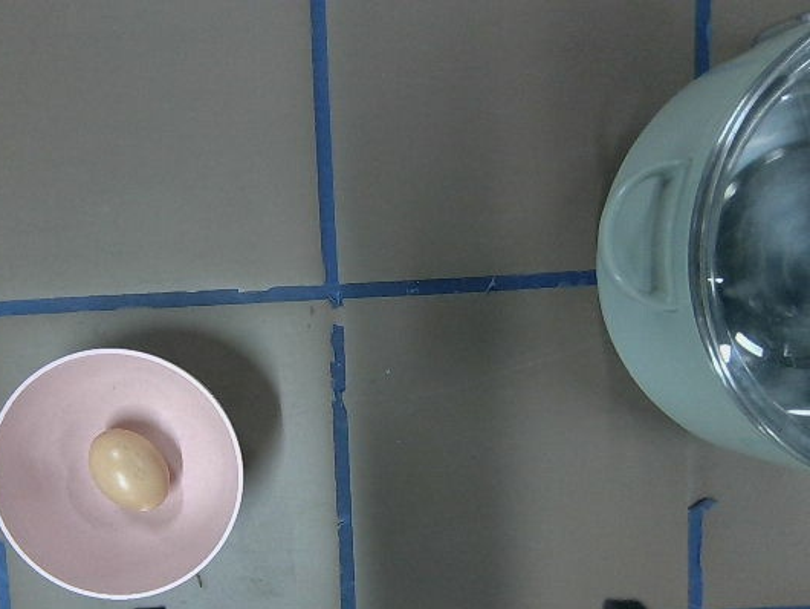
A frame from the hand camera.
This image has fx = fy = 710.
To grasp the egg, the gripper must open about 4.1 cm.
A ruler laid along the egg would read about 5.8 cm.
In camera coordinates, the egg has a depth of 44.6 cm.
